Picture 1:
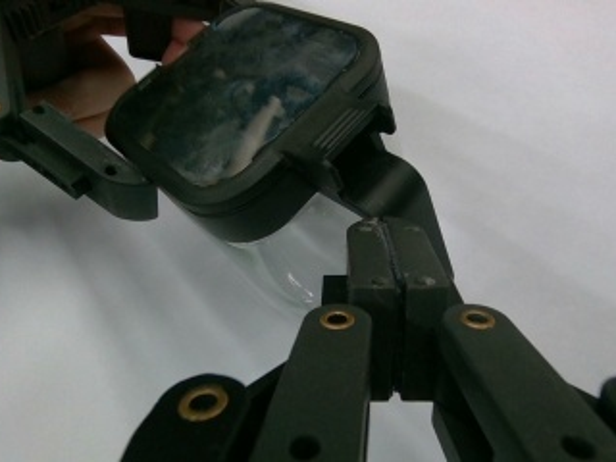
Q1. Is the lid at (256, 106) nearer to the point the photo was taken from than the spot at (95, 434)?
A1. Yep

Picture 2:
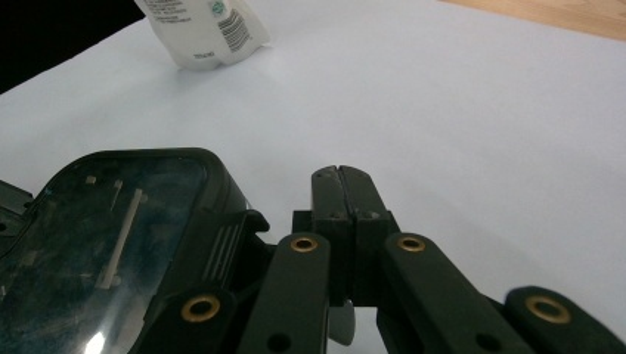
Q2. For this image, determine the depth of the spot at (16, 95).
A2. 37.7 cm

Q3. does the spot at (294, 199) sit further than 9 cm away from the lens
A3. Yep

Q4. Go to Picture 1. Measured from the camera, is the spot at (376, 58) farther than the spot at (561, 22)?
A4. Nope

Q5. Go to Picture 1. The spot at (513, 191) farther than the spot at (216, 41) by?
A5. 3.1 cm

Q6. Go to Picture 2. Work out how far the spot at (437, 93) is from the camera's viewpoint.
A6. 22.3 cm

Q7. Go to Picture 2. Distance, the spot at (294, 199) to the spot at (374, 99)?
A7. 9.8 cm

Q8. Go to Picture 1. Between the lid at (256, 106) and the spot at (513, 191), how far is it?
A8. 11.7 cm

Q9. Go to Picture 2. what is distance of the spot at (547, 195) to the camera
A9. 16.0 cm

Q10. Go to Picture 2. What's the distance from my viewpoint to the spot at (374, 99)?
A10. 23.3 cm

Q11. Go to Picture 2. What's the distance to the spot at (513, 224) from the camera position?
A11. 15.5 cm

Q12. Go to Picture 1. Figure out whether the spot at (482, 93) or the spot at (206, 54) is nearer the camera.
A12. The spot at (206, 54)

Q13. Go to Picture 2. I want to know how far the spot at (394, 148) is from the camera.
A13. 20.1 cm

